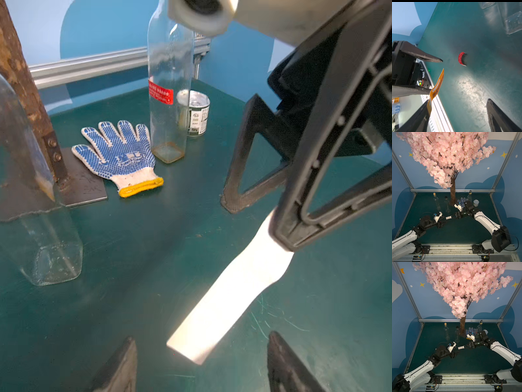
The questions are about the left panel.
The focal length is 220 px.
From where the camera stands, is the surface at (x=145, y=217) or the dotted glove near (x=119, y=156) closer?
=> the surface at (x=145, y=217)
Which is closest to the camera between the surface at (x=17, y=142) and the red label near (x=169, y=101)?
=> the surface at (x=17, y=142)
What distance is the surface at (x=13, y=123) from the camera at? Roughly is fine. Spell it out.
=> one hundred fifty-two millimetres
